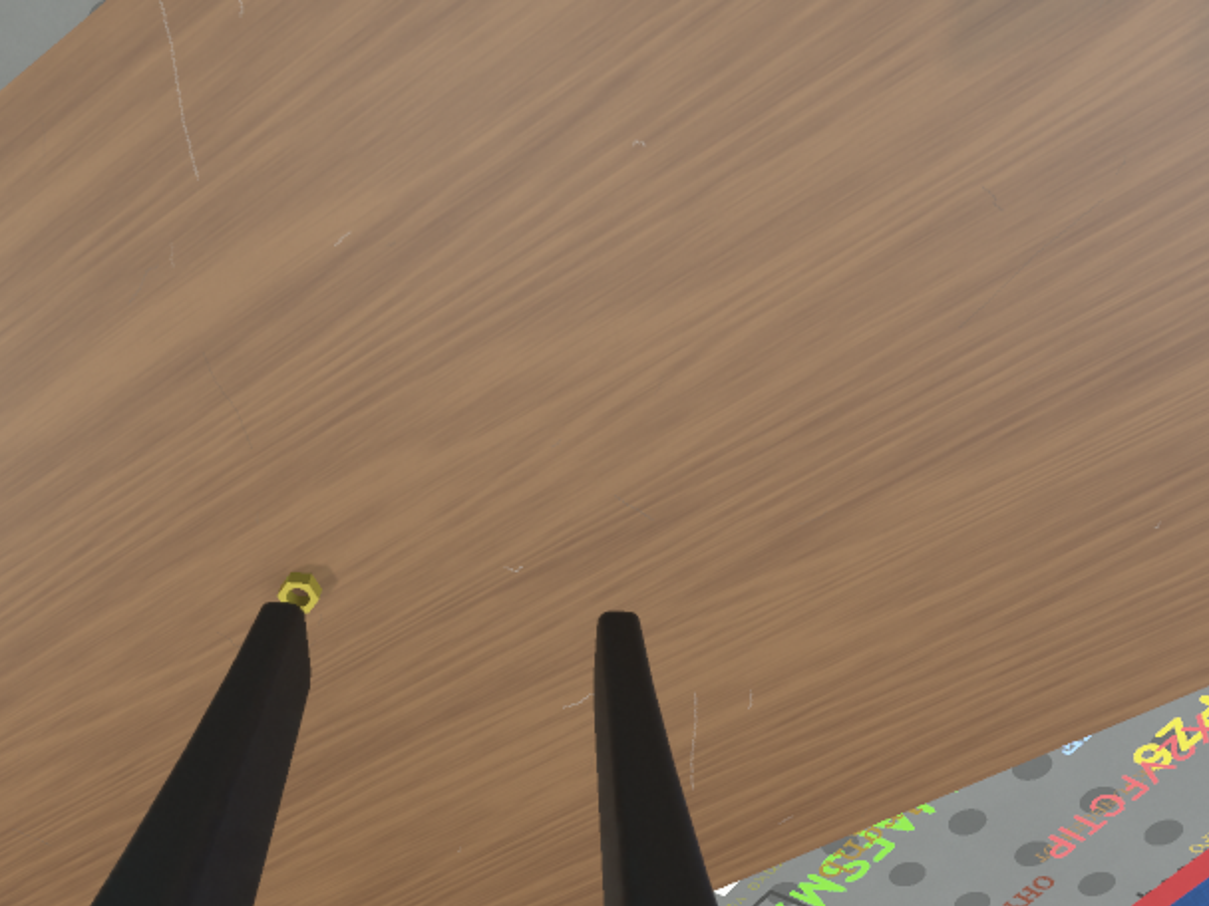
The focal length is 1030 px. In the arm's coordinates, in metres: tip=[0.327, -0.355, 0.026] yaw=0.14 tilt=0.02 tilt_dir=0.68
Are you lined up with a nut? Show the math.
Nut: at (305, 585)
Where the gripper would land: (481, 329)
Error right in the picture ~ -0.046 m
Error up in the picture ~ -0.070 m
Picture right, in the arm's axes = (cos(yaw), sin(yaw)) = (cos(0.14), sin(0.14)) = (0.990, 0.140)
Picture up, in the arm's axes = (-sin(yaw), cos(yaw)) = (-0.140, 0.990)
Move = error right * picture right + error up * picture up = -0.046 * (0.990, 0.140) + (-0.070) * (-0.140, 0.990) = (-0.036, -0.076) m
New position = tip + move = (0.327, -0.355) + (-0.036, -0.076) = (0.291, -0.431) m
Distance to move = sqrt((-0.036)**2 + (-0.076)**2) = 0.084 m
Lined up (within 0.02 m)? 0.084 >= 0.02, so no
